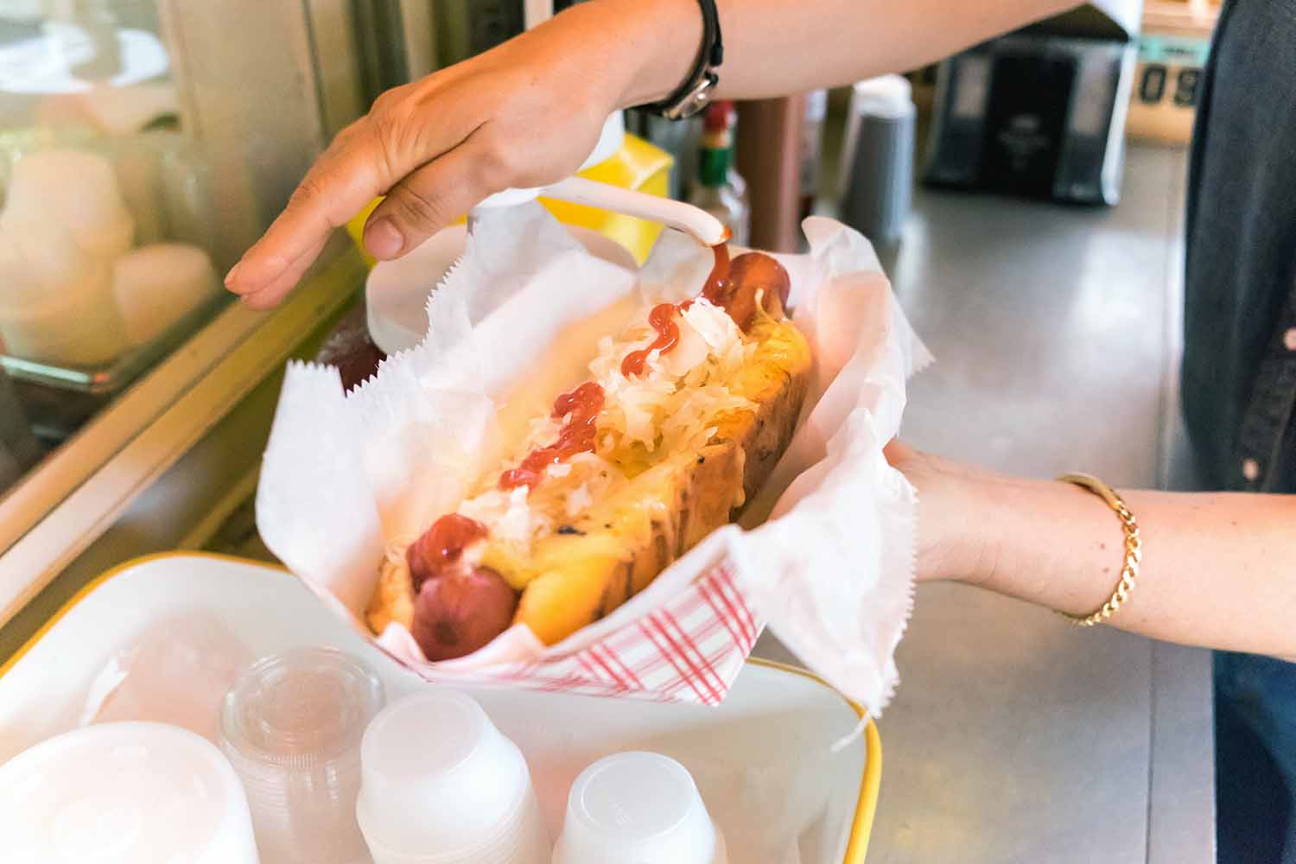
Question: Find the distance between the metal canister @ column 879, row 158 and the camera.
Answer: Around 968 millimetres.

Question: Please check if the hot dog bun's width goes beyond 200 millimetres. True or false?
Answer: false

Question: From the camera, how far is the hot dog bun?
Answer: Roughly 505 millimetres from the viewpoint.

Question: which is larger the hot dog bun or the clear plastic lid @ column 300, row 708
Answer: The hot dog bun is larger.

